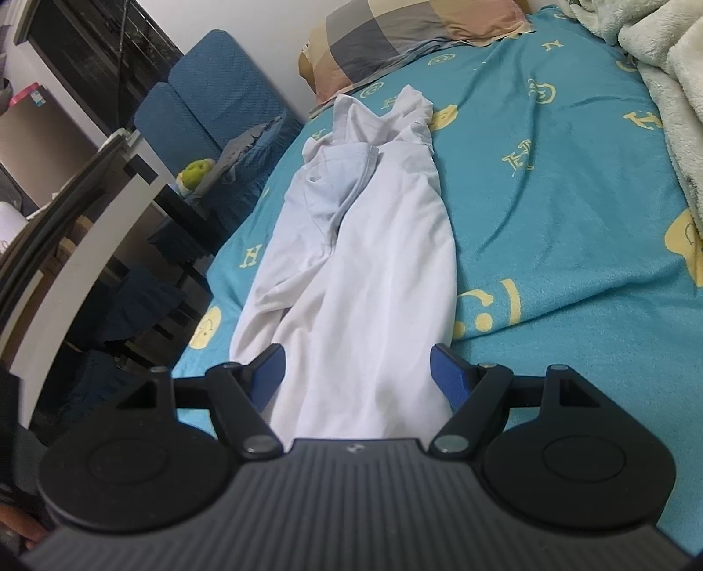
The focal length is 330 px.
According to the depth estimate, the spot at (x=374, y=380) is 21.4 cm from the camera.
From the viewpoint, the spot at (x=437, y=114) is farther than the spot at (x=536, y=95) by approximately 7.7 cm.
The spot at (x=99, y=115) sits 136.5 cm from the camera.
